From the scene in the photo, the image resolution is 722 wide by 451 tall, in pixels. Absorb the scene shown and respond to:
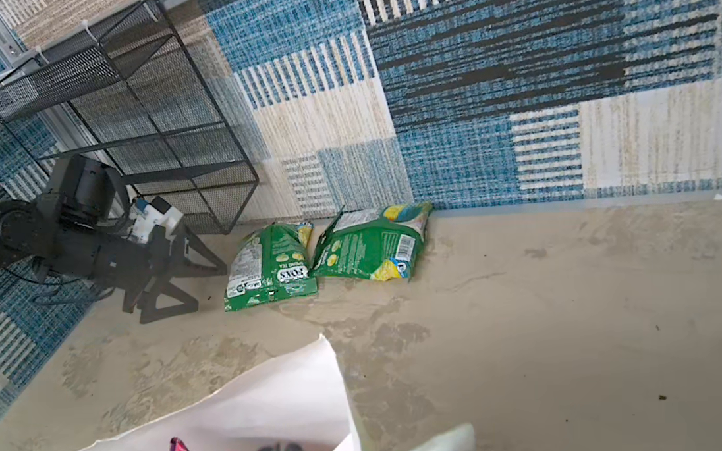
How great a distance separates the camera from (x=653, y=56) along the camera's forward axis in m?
0.509

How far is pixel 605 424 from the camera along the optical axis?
1.307ft

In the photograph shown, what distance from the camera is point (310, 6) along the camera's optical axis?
55.5 centimetres

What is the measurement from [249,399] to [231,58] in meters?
0.530

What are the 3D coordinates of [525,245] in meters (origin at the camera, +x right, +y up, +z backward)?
(0.182, -0.022, -0.563)

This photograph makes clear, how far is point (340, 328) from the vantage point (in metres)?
0.549

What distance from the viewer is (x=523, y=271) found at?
1.755 ft

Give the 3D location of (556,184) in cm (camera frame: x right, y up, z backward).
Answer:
(23.8, 4.9, -62.2)

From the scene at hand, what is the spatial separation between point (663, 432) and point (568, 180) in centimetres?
30.6

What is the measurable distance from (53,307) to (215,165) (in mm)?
438

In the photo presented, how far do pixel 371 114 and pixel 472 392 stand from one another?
0.357 meters

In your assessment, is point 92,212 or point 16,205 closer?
point 16,205

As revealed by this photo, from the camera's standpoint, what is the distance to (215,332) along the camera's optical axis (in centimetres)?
61.1

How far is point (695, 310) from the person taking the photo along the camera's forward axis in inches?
17.78

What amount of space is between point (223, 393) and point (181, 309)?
40.9cm

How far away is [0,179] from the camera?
2.294ft

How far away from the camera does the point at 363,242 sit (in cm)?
60.3

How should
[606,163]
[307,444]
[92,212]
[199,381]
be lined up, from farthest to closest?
[606,163], [199,381], [92,212], [307,444]

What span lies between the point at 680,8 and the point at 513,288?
28.9cm

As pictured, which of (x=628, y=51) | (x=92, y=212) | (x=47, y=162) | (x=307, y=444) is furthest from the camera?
(x=47, y=162)

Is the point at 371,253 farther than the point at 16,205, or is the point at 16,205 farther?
the point at 371,253

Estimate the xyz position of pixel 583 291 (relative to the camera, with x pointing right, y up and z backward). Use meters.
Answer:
(0.214, -0.062, -0.495)

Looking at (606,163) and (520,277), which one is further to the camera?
(606,163)
